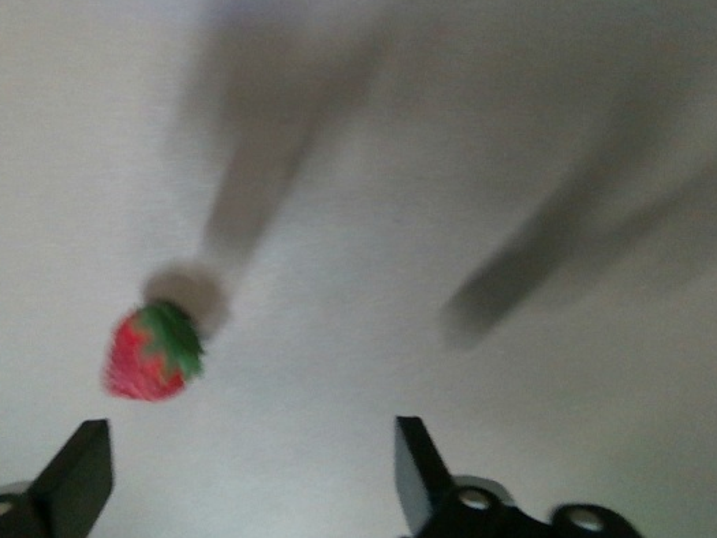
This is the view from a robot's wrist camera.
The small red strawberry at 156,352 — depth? About 0.187 m
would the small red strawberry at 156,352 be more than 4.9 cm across No
